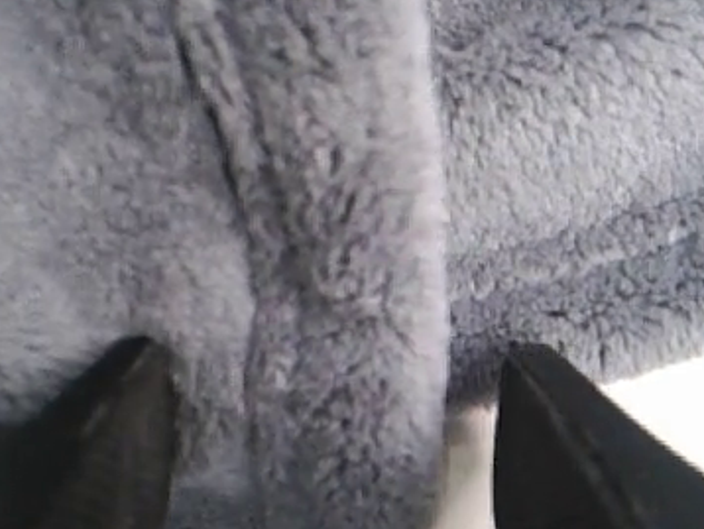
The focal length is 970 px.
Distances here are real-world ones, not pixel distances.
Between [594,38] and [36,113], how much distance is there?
0.061 metres

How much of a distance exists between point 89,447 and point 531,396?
0.045 meters

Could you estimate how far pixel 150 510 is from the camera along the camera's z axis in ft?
0.298

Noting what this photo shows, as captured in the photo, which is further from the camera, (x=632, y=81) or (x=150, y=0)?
(x=632, y=81)

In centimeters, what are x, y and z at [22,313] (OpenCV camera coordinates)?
(-3.5, 0.5, 10.2)

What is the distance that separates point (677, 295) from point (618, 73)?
0.028 metres

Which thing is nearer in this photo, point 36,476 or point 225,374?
point 36,476

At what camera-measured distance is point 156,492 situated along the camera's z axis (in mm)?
92

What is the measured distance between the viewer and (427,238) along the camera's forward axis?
95 millimetres

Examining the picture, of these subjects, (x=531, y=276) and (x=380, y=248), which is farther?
(x=531, y=276)

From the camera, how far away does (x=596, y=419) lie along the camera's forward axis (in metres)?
0.097

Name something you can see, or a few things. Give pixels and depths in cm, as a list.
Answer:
- towel [286, 54]: 8.5 cm

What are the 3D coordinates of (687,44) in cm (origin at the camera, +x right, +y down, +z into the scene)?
(3.8, -2.5, 11.1)

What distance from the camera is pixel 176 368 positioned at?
4.35 inches

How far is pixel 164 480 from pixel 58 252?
2.6cm

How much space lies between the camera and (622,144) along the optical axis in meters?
0.112

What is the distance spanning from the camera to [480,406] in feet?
0.354

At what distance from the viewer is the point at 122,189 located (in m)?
0.099
